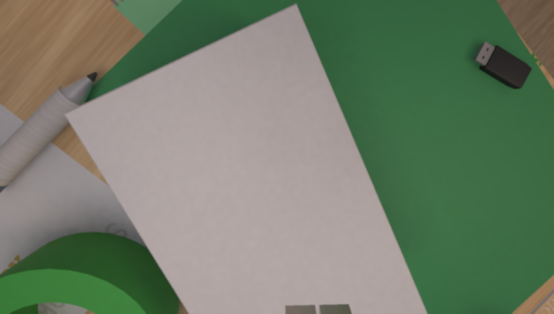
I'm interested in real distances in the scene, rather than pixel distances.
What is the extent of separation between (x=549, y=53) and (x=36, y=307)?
1.666 meters

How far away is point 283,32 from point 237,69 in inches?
1.06

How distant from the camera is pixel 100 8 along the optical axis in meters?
0.179

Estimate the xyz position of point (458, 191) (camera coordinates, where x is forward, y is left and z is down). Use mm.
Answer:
(229, -143, 28)

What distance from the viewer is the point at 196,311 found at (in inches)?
5.79

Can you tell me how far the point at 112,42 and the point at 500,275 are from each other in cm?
34.6

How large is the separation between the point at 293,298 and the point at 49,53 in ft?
0.671

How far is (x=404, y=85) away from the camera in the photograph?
210 mm

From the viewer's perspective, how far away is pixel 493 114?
0.729ft

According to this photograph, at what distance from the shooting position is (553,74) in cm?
118.0

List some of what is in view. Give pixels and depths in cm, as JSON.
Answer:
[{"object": "plug", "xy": [502, 65], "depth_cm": 20.9}, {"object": "marker", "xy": [41, 128], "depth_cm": 17.0}, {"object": "box", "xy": [249, 179], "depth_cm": 14.0}]

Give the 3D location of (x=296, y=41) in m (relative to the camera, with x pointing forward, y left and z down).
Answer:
(0.133, -0.009, -0.053)

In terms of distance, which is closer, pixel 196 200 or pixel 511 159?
pixel 196 200

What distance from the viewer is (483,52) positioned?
20.7 cm

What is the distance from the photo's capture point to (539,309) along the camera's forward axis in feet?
0.843

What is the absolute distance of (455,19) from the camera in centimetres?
20.7

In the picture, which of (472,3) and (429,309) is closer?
(472,3)
